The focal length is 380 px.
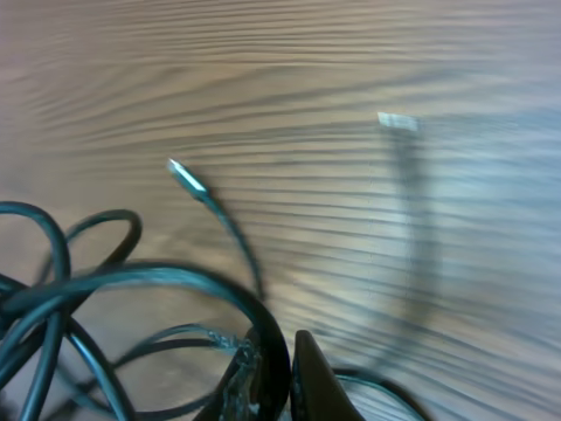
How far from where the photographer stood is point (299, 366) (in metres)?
0.072

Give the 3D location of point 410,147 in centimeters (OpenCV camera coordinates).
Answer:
(6.7, -3.2, 19.3)

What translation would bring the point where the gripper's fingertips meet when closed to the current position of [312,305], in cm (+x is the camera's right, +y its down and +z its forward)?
(1.5, 1.8, 11.3)

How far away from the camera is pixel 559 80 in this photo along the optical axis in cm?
16.5

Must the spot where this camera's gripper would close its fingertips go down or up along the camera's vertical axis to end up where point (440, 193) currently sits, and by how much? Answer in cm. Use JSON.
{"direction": "up", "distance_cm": 4.3}

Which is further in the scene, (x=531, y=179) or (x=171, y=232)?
(x=171, y=232)

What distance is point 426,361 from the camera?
7.06 inches

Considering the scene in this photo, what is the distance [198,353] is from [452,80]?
21.4 cm

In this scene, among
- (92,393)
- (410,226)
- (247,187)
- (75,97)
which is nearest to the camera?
(410,226)

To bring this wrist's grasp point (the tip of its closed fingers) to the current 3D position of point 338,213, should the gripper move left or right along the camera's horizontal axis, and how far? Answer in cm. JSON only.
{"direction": "right", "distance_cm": 2.9}

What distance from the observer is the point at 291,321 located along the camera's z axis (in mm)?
212

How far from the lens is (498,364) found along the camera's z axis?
0.166 m

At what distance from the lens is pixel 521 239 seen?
16.6 cm

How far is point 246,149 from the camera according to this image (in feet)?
0.781

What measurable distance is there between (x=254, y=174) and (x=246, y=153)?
1.5 centimetres

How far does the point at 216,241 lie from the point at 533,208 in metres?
0.172

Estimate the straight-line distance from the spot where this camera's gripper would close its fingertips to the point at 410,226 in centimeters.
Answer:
11.6

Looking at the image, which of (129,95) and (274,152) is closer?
(274,152)

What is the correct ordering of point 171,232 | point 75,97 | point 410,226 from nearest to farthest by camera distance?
point 410,226
point 171,232
point 75,97

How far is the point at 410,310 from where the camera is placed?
18.5cm

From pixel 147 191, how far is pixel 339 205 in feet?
0.468

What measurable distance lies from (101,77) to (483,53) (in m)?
0.277

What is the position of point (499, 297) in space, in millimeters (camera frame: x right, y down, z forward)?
(99, 39, 168)

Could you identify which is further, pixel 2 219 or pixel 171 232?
pixel 2 219

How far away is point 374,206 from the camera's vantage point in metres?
0.198

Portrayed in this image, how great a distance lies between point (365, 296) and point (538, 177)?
3.84 inches

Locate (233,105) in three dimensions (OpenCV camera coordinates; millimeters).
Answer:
(-30, -68, 246)
